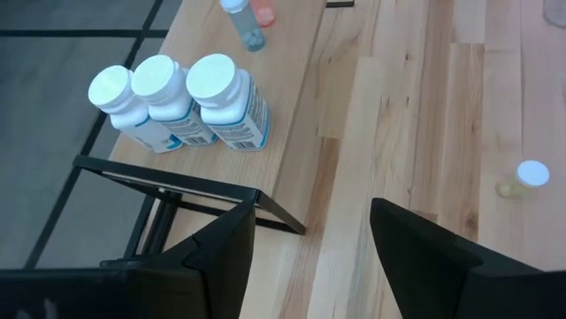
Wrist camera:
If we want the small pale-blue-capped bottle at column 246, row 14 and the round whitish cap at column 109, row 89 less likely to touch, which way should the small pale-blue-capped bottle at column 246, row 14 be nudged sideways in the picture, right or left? right
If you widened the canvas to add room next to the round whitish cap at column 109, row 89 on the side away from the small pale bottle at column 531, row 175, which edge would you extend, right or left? left
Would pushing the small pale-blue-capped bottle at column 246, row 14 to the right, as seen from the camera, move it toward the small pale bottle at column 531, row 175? yes
